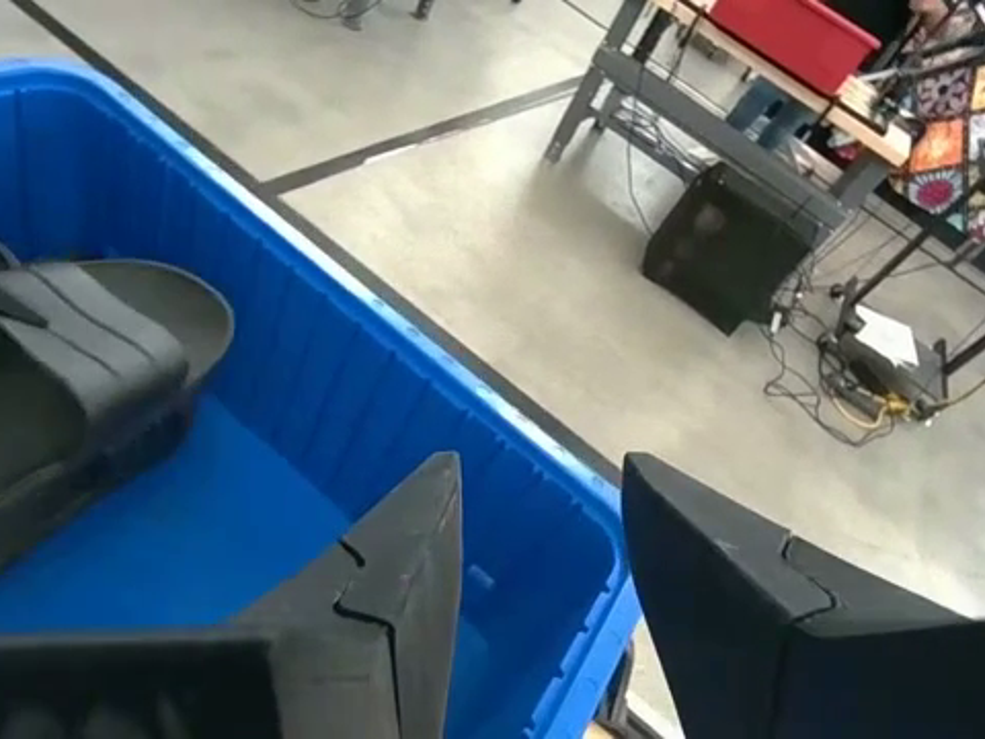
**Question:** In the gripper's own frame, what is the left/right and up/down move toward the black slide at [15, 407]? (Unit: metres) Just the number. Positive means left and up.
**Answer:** [0.314, -0.118]

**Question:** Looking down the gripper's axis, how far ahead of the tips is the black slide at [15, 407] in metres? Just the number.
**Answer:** 0.287

